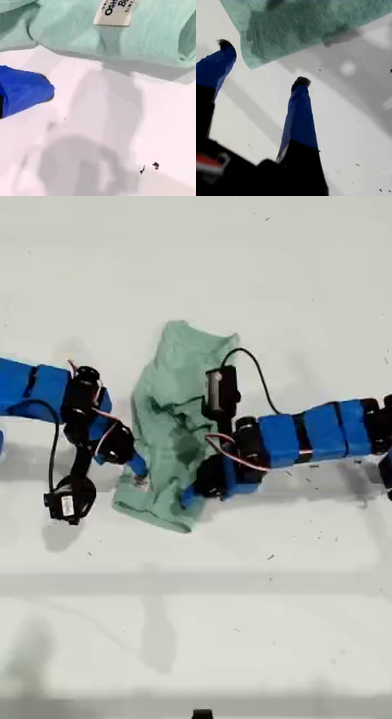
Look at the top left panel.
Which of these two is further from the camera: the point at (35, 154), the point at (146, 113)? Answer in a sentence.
Out of the point at (35, 154) and the point at (146, 113), the one further from the camera is the point at (35, 154).
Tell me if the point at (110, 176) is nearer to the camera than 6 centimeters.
No.
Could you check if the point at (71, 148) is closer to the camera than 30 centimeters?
Yes.
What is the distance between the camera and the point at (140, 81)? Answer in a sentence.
The depth of the point at (140, 81) is 12.4 centimeters.
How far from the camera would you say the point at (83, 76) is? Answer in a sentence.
Along the camera's viewing axis, the point at (83, 76) is 13.8 centimeters out.
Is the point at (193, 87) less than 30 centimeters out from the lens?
Yes.
